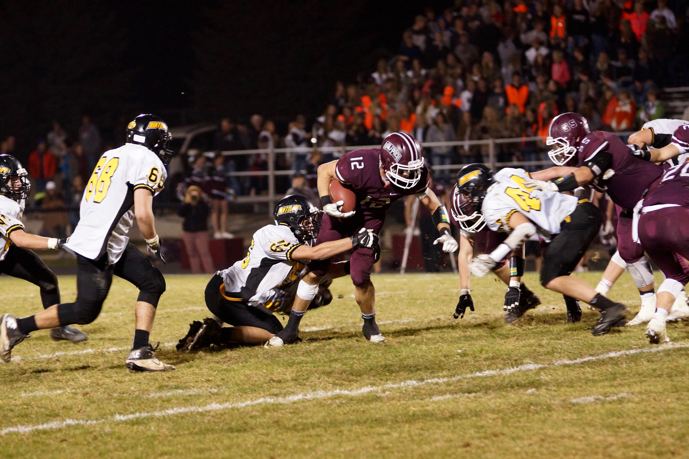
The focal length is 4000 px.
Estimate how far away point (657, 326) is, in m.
29.145
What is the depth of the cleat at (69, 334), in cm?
3040.0
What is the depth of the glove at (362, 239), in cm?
2860.0
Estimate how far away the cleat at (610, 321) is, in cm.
3020.0
